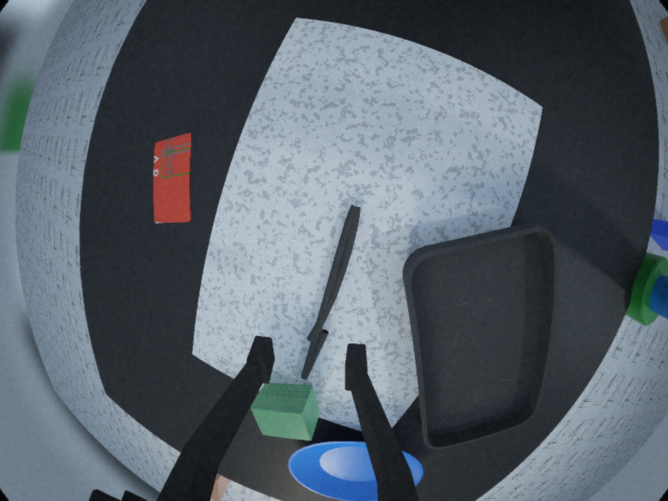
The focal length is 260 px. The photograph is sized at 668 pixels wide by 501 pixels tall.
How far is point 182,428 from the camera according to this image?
288mm

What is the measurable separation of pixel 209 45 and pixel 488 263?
33.1cm

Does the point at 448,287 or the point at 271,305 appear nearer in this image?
the point at 448,287

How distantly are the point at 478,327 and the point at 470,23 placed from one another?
0.272 m

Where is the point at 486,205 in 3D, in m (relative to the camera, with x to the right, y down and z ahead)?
(0.117, -0.034, 0.169)

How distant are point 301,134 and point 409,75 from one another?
0.099m

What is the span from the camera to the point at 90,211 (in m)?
0.243

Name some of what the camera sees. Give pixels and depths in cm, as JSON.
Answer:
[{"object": "plate", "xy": [341, 470], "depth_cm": 24.0}, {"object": "block", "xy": [287, 410], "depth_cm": 18.6}, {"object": "card", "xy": [172, 180], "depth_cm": 20.9}, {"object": "tray", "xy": [481, 330], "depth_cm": 18.4}]

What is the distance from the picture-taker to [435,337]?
0.627 feet

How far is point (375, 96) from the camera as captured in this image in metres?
0.168

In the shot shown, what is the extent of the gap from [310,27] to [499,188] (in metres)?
0.209

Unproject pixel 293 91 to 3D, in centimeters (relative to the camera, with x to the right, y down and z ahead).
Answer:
(-3.2, -12.8, 17.6)

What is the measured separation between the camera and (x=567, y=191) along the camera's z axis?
0.507ft

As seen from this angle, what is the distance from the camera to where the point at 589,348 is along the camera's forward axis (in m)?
0.171

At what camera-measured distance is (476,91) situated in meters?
0.153

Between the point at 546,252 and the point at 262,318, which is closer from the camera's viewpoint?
the point at 546,252

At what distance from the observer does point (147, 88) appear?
19.7cm
